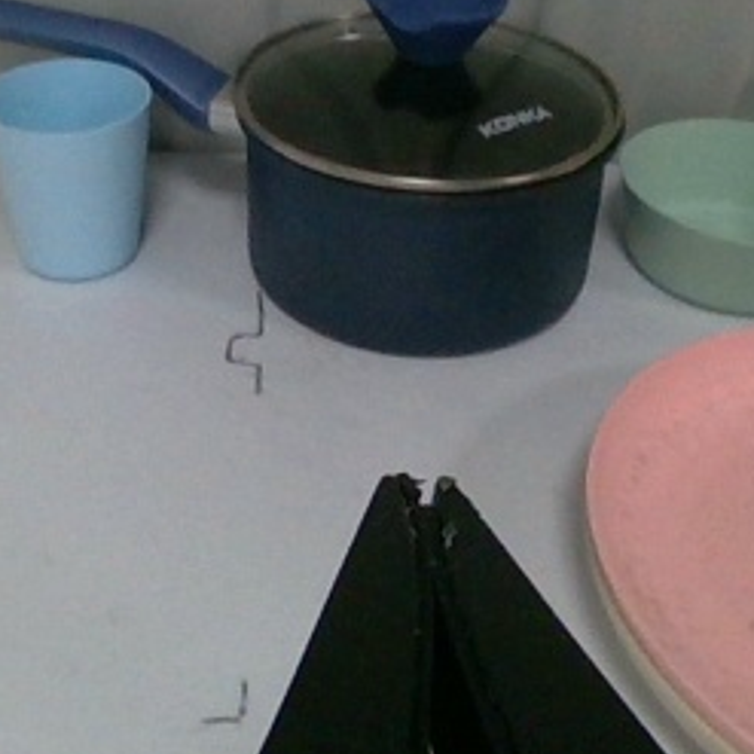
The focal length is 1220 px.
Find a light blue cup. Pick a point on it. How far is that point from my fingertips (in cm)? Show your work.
Where the fingertips would meet: pixel (390, 488), depth ≈ 10.2 cm
Light blue cup: pixel (71, 99), depth ≈ 57.9 cm
Forward = object depth - fingertip depth = 57.9 - 10.2 = 47.7 cm
Right of the fingertips ≈ -10.9 cm
Down from the fingertips ≈ -8.4 cm
Distance = sqrt(forward^2 + right^2 + down^2) = sqrt(47.7^2 + (-10.9)^2 + (-8.4)^2) = 49.6 cm
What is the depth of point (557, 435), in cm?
48.2
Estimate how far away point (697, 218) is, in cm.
61.7
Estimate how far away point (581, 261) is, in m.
0.54
